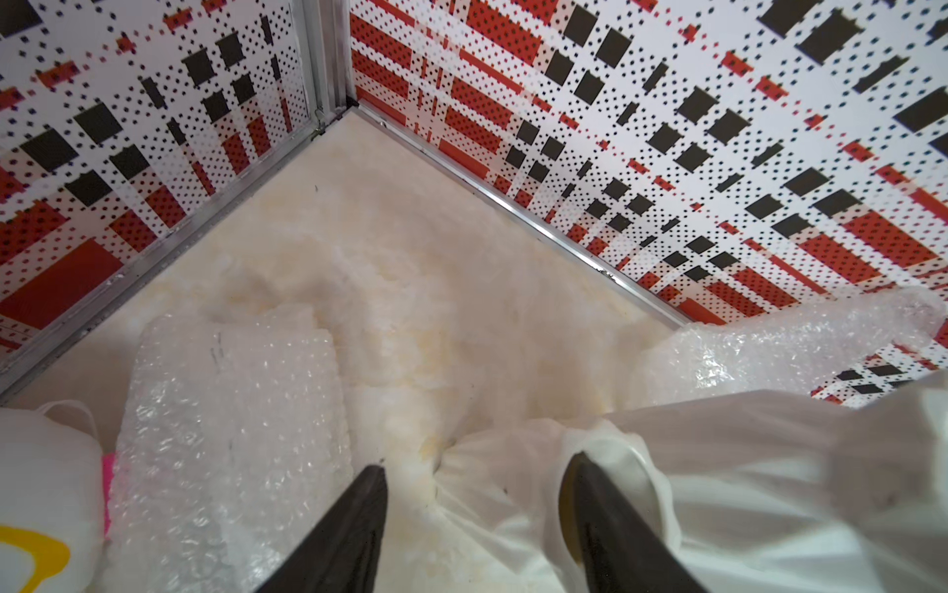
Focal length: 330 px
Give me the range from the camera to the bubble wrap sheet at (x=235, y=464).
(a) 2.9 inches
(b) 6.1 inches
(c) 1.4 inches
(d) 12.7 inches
b
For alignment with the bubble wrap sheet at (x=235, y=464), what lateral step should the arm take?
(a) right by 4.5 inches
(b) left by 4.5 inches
b
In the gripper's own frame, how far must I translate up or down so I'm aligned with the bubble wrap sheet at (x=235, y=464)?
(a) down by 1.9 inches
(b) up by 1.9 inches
a
